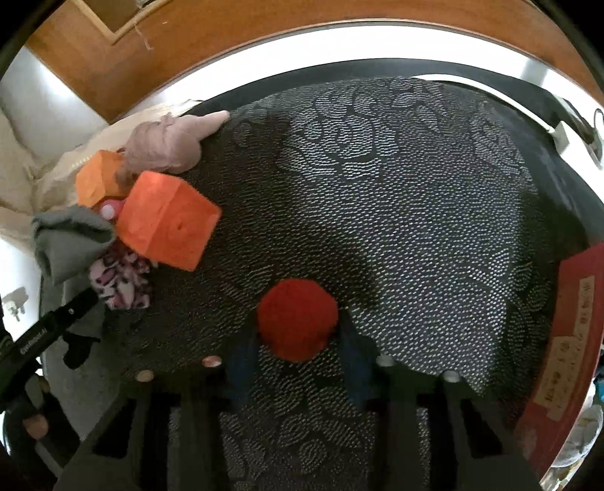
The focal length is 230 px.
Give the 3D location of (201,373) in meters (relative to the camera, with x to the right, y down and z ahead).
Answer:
(-0.034, 0.042, 0.071)

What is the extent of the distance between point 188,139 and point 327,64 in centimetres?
17.5

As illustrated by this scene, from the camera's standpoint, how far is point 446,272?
0.12 metres

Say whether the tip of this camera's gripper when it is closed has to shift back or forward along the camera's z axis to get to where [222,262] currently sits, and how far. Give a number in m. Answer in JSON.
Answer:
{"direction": "forward", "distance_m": 0.027}

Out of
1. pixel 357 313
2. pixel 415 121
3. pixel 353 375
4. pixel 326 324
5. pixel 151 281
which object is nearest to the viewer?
pixel 353 375

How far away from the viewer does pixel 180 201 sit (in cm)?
12.6

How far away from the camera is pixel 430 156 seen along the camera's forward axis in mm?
137

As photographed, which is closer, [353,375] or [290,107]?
[353,375]

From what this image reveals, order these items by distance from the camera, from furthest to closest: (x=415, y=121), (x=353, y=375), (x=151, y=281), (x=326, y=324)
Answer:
(x=151, y=281) > (x=415, y=121) > (x=326, y=324) > (x=353, y=375)

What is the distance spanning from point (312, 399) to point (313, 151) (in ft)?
0.55

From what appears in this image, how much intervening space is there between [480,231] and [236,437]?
0.21 m

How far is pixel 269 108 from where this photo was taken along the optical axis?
183mm

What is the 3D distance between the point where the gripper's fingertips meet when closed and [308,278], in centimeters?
2.6

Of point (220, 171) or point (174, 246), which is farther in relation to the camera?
point (220, 171)

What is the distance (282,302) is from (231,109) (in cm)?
21.1

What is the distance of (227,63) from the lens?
190mm

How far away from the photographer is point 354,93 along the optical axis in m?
0.17

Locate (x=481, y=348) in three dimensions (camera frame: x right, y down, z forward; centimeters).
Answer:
(11.1, 5.5, 9.8)

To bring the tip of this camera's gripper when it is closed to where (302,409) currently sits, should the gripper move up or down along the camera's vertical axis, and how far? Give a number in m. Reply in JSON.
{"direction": "down", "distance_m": 0.055}

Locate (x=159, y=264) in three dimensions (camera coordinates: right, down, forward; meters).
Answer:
(-0.116, 0.006, 0.172)

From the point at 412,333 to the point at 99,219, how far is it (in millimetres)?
210

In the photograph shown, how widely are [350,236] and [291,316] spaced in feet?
0.20

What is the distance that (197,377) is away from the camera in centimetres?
6.9

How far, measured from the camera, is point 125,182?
0.540 feet

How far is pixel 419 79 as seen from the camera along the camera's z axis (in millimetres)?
152

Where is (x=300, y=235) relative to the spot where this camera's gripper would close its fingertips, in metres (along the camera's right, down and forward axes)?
(0.001, -0.051, 0.017)
